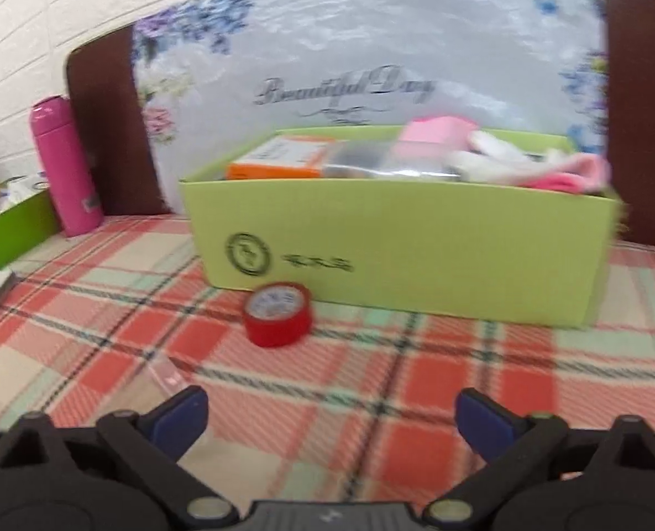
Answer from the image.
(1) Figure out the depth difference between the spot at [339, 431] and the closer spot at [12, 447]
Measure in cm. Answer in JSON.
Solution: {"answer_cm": 13}
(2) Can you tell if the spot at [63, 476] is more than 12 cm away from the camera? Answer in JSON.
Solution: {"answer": false}
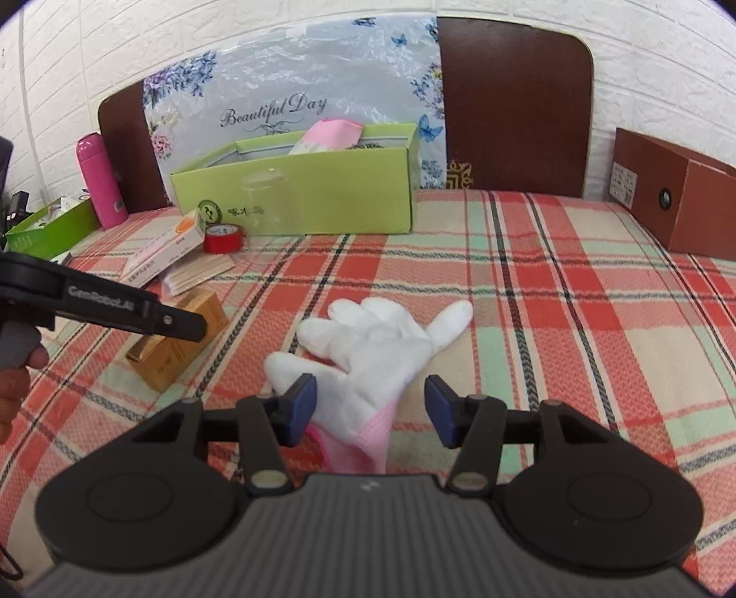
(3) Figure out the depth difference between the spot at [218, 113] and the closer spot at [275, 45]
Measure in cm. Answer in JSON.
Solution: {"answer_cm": 7}
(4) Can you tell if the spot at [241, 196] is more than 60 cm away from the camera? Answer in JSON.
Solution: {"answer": false}
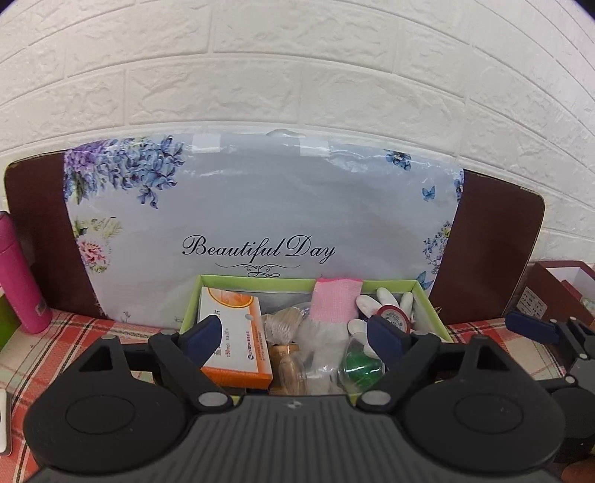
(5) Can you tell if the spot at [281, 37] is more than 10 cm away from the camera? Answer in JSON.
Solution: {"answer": true}
